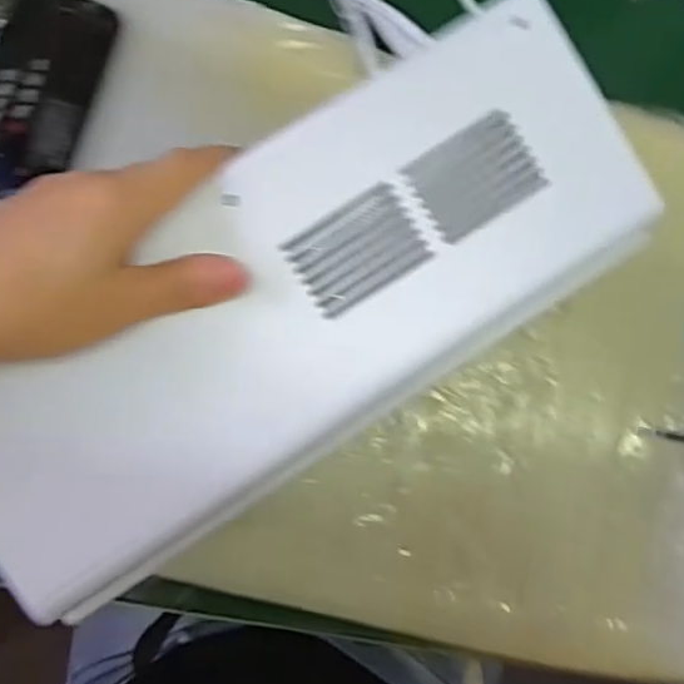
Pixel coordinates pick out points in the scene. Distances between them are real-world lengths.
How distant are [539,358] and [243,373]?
0.961 ft

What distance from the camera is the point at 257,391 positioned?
12.72 inches

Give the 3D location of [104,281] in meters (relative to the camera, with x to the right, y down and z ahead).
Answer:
(-0.098, -0.025, 0.290)

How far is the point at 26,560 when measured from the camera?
29.7cm

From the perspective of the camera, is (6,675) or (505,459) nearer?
(505,459)

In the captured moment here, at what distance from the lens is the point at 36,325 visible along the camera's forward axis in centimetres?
27.6

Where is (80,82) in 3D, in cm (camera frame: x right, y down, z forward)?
(-18.5, -18.4, 50.5)

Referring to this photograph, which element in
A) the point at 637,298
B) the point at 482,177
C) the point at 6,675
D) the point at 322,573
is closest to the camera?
the point at 482,177

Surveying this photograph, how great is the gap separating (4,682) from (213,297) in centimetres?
62.1

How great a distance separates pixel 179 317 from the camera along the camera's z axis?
1.016 feet

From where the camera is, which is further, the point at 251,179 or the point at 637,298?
the point at 637,298

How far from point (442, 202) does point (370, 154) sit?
1.58 inches

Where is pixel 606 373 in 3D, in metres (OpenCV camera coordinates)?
(0.204, 0.025, 0.555)

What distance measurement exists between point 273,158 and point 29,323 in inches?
5.07

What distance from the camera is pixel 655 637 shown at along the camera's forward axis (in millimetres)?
522

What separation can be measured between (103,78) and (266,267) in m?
0.280

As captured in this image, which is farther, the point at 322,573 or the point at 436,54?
the point at 322,573

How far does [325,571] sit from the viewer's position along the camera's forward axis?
1.633 ft

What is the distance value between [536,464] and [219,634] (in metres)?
0.281

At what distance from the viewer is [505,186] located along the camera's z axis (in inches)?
13.34

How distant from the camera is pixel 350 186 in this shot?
0.330 m

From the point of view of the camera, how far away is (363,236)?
33.0cm

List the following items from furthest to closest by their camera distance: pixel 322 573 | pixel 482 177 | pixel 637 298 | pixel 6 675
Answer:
pixel 6 675, pixel 637 298, pixel 322 573, pixel 482 177
